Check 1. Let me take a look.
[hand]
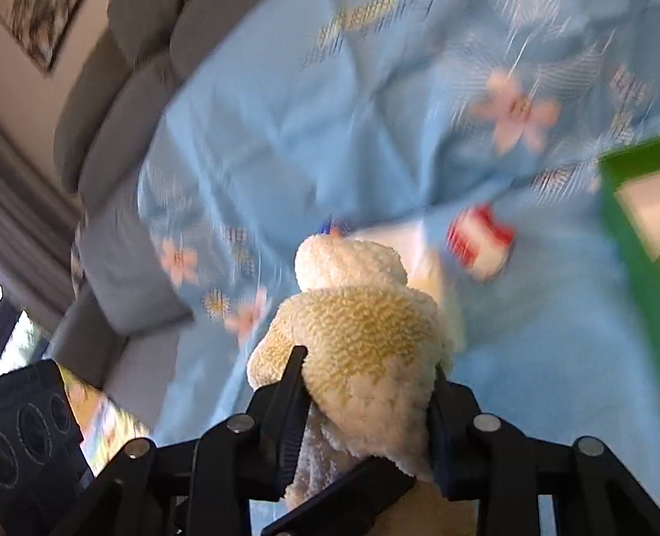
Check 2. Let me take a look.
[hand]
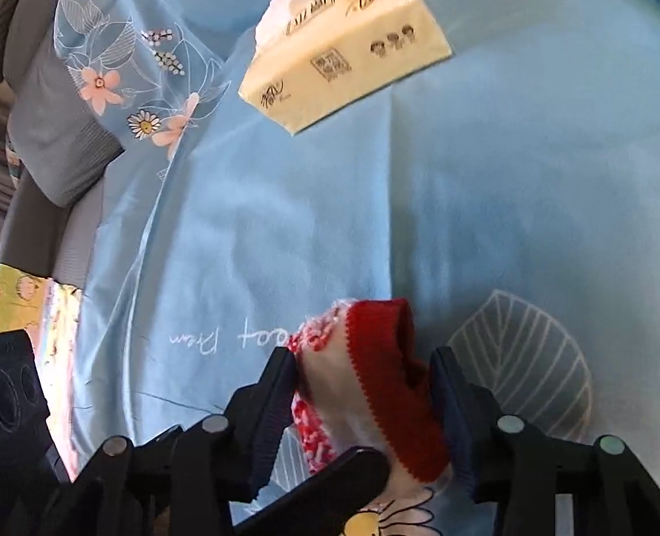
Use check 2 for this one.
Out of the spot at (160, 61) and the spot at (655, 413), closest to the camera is the spot at (655, 413).
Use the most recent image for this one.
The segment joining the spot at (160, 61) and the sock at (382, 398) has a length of 51cm.
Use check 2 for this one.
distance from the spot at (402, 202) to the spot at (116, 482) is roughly 15cm
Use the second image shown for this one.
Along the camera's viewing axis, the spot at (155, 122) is 48cm out.
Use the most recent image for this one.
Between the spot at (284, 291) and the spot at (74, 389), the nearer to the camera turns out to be the spot at (284, 291).
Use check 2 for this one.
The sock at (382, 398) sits 10cm from the camera.
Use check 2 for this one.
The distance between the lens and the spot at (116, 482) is 6cm.
